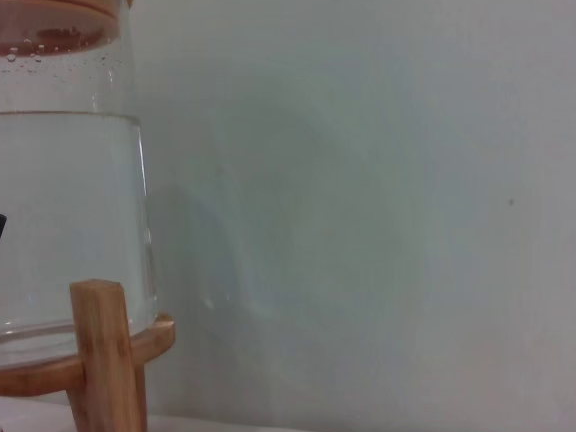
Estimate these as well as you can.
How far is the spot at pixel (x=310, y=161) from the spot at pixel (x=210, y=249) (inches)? 4.5 inches
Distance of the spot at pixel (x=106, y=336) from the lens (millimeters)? 302 millimeters
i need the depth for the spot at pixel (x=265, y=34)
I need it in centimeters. 44.9 centimeters
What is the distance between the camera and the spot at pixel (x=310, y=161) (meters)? 0.444 meters
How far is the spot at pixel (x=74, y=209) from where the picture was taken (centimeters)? 33.5 centimeters
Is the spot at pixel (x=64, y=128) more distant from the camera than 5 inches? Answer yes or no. Yes
